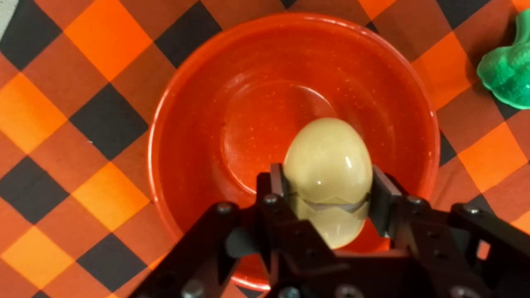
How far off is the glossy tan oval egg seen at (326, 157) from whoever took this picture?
Approx. 14.2 centimeters.
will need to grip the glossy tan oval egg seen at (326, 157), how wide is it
Approx. 4.1 centimeters.
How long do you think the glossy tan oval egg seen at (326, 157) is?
Approx. 6.3 centimeters.
